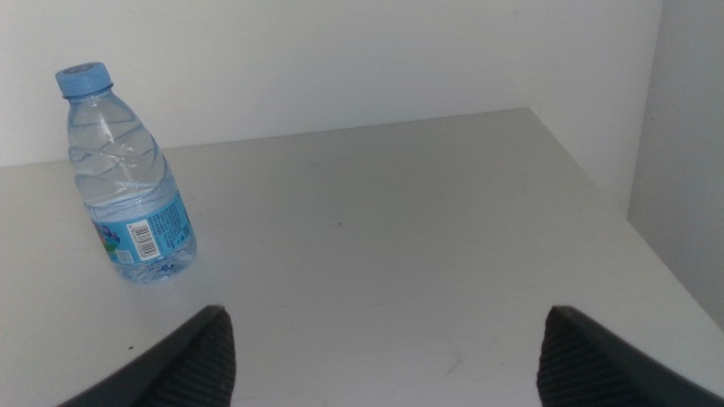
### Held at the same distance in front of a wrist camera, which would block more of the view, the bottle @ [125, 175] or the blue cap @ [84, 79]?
the bottle

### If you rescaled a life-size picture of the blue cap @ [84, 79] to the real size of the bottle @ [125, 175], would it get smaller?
no

